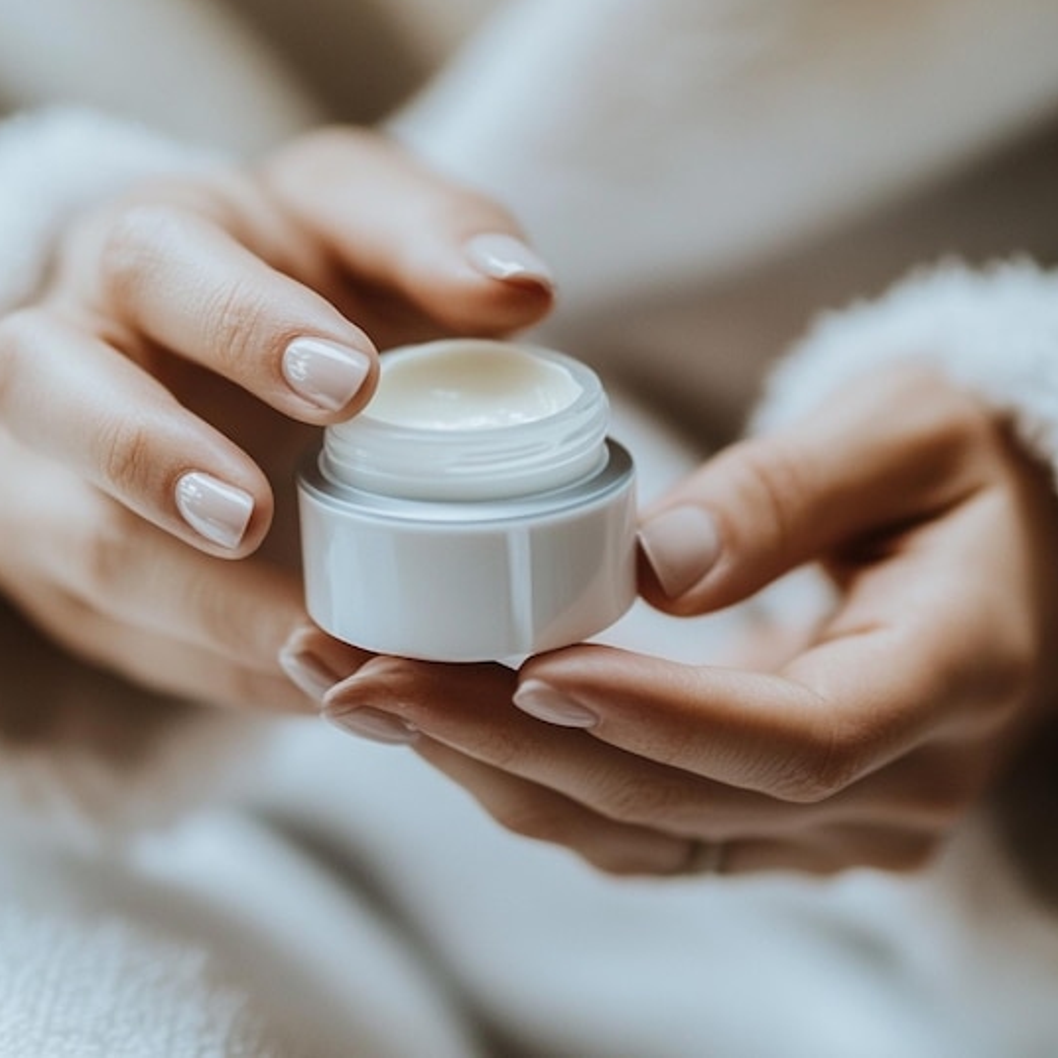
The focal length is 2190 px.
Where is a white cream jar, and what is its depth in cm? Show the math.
Pixel: (471, 509)
Endpoints: (306, 592), (613, 442)
Size in the image = sqrt((613 - 306)**2 + (592 - 442)**2) = 342 px
Physical size ~ 5.2 cm
Depth = focal length * physical size / size in the image = 2190 * 5.2 / 342 = 33.3 cm
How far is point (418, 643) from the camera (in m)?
0.33
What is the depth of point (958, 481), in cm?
41.4
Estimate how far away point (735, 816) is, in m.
0.38
